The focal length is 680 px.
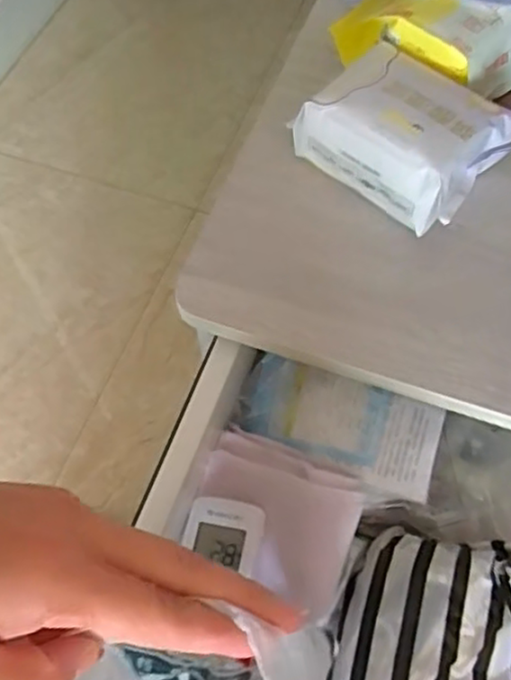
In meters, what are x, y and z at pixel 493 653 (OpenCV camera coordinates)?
(0.132, 0.173, 0.390)

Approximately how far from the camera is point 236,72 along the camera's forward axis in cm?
168.0

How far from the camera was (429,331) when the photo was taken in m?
0.425

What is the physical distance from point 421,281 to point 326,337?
7.6cm

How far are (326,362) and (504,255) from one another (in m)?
0.142

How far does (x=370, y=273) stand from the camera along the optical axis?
0.443m

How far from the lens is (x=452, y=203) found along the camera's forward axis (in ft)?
1.389

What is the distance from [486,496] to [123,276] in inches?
41.18

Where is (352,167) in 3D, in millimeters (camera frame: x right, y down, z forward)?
(64, -114, 442)

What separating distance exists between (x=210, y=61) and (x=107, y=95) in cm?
28.5

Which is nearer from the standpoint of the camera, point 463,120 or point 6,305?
point 463,120

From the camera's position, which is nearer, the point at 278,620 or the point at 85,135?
the point at 278,620

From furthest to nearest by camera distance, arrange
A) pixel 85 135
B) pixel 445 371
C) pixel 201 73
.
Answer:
pixel 201 73, pixel 85 135, pixel 445 371

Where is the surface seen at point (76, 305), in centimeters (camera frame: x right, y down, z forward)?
(-35.7, -7.0, 135.6)

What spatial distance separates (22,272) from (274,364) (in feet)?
3.309

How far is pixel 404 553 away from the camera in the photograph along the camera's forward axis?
1.388ft

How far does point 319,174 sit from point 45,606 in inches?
13.91

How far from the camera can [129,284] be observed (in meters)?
1.361

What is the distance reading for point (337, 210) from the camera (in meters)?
0.463

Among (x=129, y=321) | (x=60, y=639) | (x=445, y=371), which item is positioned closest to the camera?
(x=60, y=639)

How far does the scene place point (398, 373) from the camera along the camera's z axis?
41.8 cm

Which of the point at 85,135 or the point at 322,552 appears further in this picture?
the point at 85,135

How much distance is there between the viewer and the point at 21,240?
1.425 metres
